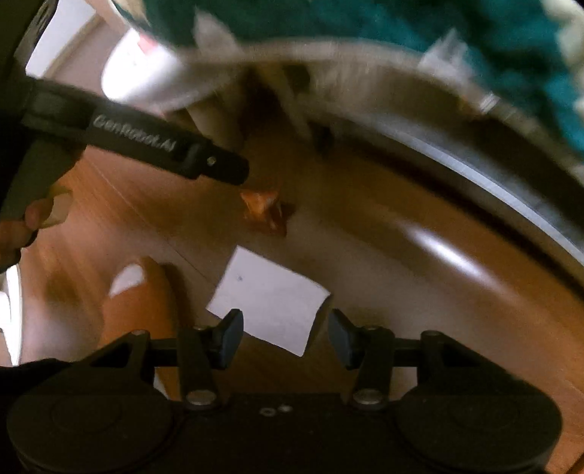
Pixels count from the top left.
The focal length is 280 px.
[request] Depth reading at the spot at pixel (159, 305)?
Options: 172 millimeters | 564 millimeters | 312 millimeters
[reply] 312 millimeters
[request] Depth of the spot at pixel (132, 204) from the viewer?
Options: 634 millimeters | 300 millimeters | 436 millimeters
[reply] 436 millimeters
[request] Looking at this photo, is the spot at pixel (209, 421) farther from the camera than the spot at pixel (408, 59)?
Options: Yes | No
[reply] No
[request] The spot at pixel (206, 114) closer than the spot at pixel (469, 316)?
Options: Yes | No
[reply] No
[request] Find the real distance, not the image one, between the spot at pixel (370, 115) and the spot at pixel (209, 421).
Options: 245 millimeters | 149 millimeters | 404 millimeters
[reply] 245 millimeters
